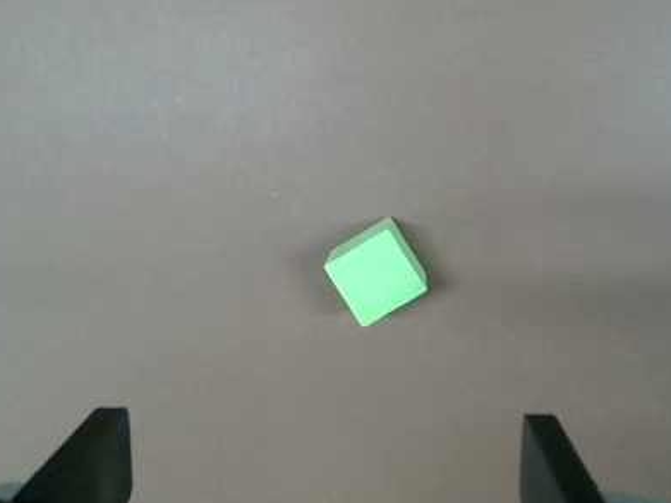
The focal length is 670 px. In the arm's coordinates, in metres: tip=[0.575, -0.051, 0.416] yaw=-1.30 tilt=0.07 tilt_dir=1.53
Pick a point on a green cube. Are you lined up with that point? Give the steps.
Green cube: at (376, 273)
Spot straight below the gripper: (385, 243)
Gap right in the image ≈ -0.008 m
Gap up in the image ≈ -0.025 m
Image right, in the arm's axes = (cos(yaw), sin(yaw)) = (cos(-1.30), sin(-1.30)) = (0.267, -0.964)
Image up, in the arm's axes = (-sin(yaw), cos(yaw)) = (0.964, 0.267)
Move = gap right · image right + gap up · image up = -0.008 · (0.267, -0.964) + (-0.025) · (0.964, 0.267) = (-0.026, 0.001) m
Goal = tip + move = (0.575, -0.051) + (-0.026, 0.001) = (0.549, -0.050) m
Length of the move = √((-0.026)² + 0.001²) = 0.026 m
Lined up (within 0.02 m)? 0.026 ≥ 0.02, so no
